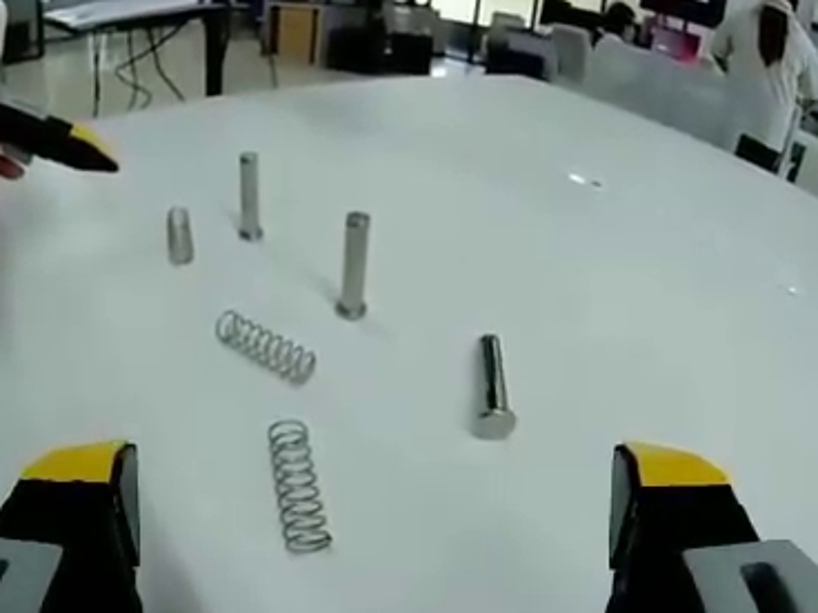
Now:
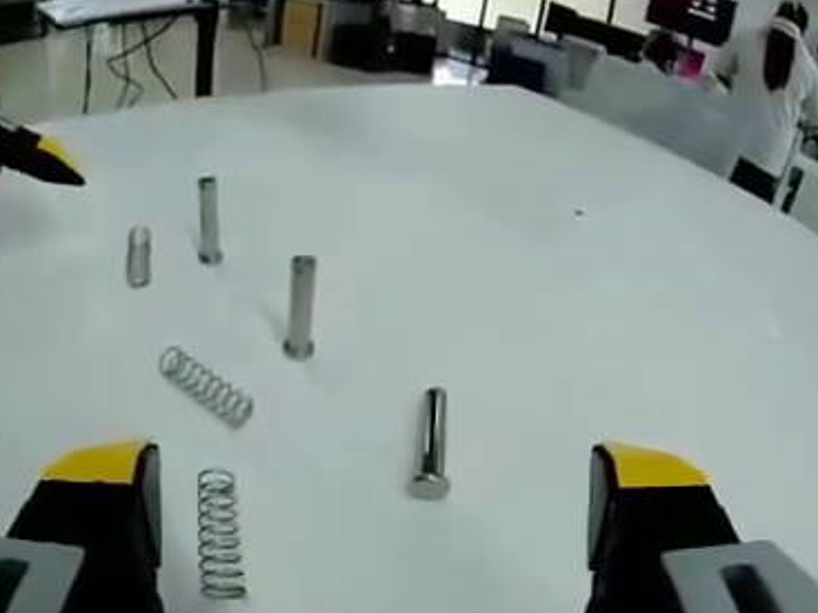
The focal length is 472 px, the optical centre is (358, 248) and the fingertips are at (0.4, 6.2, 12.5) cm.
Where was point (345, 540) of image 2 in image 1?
[421, 482]
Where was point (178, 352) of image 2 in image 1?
[235, 315]
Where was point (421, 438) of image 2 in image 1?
[481, 379]
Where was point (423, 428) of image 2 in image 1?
[481, 370]
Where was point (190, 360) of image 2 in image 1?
[247, 323]
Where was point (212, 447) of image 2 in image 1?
[277, 403]
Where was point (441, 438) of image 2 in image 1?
[501, 377]
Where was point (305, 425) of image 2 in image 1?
[367, 378]
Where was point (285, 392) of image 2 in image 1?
[343, 349]
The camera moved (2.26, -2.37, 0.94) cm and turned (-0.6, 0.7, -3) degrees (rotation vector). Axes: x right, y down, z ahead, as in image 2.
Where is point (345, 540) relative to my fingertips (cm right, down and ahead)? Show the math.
In image 1: (421, 482)
Lens distortion: too large to triangulate
Depth ≈ 15.9 cm
Right of the camera ≈ -0.5 cm
Down from the camera ≈ 11.4 cm
From the fingertips = (right, down, depth) − fingertips = (-0.5, 11.4, 15.9) − (0.4, 6.2, 12.5) = (-0.9, 5.2, 3.4) cm
Would the fingertips close on that exact spot? no
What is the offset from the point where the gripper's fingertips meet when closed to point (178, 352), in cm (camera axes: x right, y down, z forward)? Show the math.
In image 1: (235, 315)
Lens distortion: too large to triangulate
Depth ≈ 22.4 cm
Right of the camera ≈ -9.2 cm
Down from the camera ≈ 5.3 cm
From the fingertips = (right, down, depth) − fingertips = (-9.2, 5.3, 22.4) − (0.4, 6.2, 12.5) = (-9.6, -0.9, 9.9) cm
Would the fingertips close on that exact spot? no
